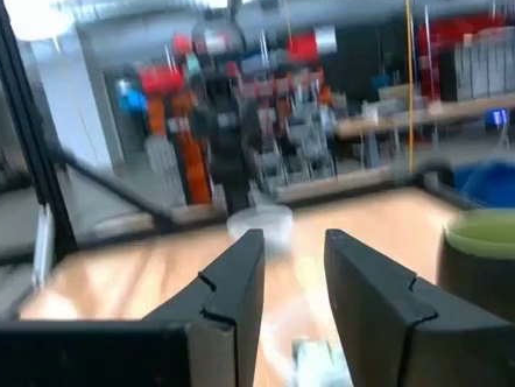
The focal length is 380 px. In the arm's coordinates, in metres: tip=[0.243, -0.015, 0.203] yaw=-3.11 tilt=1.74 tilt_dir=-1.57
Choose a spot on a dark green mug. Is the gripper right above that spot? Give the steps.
Dark green mug: at (506, 265)
Going straight down, the gripper lands: below the image
Offset right in the image ~ 0.161 m
Offset up in the image ~ 0.164 m
Image right, in the arm's axes = (cos(yaw), sin(yaw)) = (cos(-3.11), sin(-3.11)) = (-1.000, -0.032)
Image up, in the arm's axes = (-sin(yaw), cos(yaw)) = (0.032, -1.000)
Move = offset right * image right + offset up * image up = 0.161 * (-1.000, -0.032) + 0.164 * (0.032, -1.000) = (-0.156, -0.169) m
Goal = tip + move = (0.243, -0.015) + (-0.156, -0.169) = (0.087, -0.184) m
Length of the move = sqrt((-0.156)**2 + (-0.169)**2) = 0.230 m
Lined up (within 0.02 m)? 0.230 >= 0.02, so no
